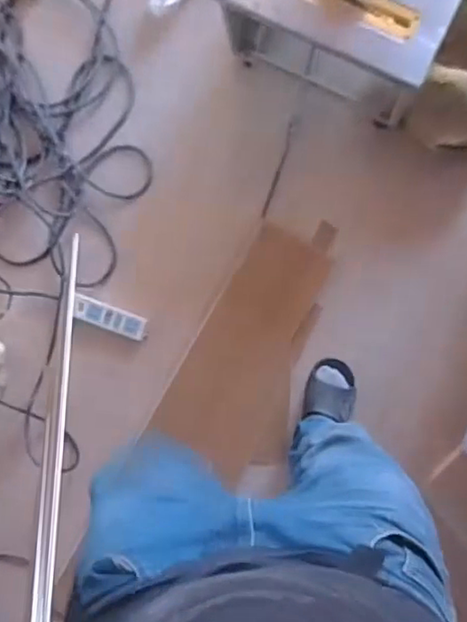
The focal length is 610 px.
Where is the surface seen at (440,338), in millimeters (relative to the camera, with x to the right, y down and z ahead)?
(498, 71, 1459)

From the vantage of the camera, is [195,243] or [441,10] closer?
[441,10]

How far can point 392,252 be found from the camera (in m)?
1.558

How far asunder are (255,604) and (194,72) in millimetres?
1320

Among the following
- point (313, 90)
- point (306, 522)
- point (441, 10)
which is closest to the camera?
point (306, 522)

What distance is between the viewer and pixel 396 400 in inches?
60.24

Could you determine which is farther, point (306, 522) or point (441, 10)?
point (441, 10)

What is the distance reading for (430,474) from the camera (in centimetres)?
143.2

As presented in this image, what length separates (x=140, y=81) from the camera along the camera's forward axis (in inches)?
58.75

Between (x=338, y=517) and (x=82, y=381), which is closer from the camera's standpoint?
(x=338, y=517)

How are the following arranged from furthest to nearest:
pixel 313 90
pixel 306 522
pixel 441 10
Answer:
1. pixel 313 90
2. pixel 441 10
3. pixel 306 522

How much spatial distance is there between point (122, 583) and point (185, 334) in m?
0.941

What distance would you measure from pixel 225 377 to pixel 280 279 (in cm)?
29.5

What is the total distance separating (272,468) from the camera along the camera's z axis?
139.3 cm

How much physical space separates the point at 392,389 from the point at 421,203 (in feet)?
1.504

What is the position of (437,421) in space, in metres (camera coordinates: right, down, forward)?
(0.496, 0.271, 1.442)

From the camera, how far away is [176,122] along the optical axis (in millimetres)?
1479

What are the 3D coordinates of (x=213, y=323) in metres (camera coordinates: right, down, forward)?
(-0.051, 0.041, 1.627)

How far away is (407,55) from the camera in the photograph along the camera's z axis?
45.73 inches

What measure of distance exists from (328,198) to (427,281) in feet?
1.047

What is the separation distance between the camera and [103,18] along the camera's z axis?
1.522 m

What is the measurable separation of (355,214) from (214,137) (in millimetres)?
381

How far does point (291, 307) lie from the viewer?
1603 mm
